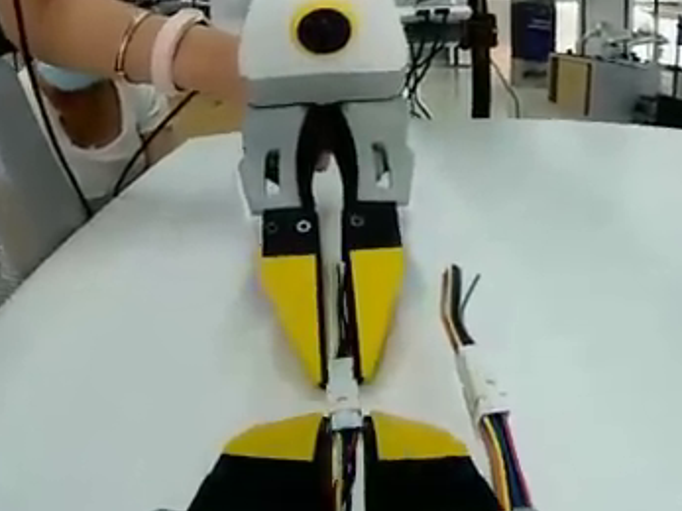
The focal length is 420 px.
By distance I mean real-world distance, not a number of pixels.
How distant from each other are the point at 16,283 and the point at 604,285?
1.199 feet

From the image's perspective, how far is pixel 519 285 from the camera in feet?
0.64

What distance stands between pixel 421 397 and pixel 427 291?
2.67 inches

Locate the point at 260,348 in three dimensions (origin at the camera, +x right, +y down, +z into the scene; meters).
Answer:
(-0.034, 0.039, 0.170)

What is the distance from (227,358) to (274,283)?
4.2 centimetres

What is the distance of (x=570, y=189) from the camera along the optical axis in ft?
1.00

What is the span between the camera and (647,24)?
4021 mm

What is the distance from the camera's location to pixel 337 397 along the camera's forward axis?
0.14 metres

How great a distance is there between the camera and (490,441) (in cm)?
11.4

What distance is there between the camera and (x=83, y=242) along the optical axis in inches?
10.71

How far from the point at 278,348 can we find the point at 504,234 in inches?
6.17

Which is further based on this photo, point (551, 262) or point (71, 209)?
point (71, 209)

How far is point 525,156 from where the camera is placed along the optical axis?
0.39m

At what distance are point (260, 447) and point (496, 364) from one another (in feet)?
0.33

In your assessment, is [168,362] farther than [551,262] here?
No

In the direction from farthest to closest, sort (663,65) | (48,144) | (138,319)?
(663,65), (48,144), (138,319)

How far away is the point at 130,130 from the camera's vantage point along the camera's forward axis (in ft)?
2.02

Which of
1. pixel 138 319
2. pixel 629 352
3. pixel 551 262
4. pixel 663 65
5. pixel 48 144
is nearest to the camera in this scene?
pixel 629 352

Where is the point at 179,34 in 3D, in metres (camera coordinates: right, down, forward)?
(-0.107, -0.145, 0.231)

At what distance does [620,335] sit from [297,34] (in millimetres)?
189

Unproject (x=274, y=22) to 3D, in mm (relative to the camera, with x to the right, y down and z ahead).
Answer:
(-27, -94, 148)

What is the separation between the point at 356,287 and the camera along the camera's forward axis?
5.88 inches

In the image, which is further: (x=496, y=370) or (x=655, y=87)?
(x=655, y=87)
